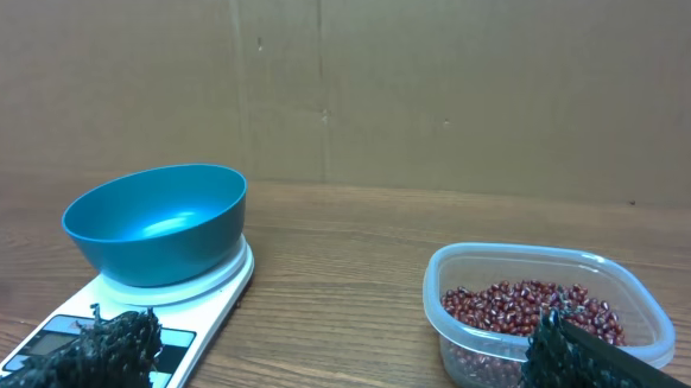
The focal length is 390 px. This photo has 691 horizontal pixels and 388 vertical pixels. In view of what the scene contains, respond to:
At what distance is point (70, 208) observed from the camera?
1.182 feet

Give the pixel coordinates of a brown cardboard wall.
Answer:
(447, 76)

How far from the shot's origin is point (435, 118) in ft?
1.903

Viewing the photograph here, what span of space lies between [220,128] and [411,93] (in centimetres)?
33.0

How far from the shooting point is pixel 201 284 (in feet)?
1.172

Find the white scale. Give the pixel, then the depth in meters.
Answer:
(209, 315), 0.342 meters

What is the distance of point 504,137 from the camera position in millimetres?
569

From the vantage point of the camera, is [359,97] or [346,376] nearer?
[346,376]

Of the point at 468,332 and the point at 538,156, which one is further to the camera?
the point at 538,156

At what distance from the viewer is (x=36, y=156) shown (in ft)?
2.560

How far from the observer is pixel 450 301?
326mm

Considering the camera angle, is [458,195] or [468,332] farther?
[458,195]

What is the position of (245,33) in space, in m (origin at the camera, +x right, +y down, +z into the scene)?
(-0.155, -0.247, 0.591)

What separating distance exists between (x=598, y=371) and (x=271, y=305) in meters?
0.344

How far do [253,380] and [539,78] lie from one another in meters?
0.510

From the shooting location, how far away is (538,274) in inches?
12.99

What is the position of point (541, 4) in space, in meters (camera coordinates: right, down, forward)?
(0.255, -0.246, 0.493)

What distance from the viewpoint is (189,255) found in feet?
1.106

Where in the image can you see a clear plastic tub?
[490, 338]

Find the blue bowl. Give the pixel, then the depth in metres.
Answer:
(156, 222), 0.445 metres

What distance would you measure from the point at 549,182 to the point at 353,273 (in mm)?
352
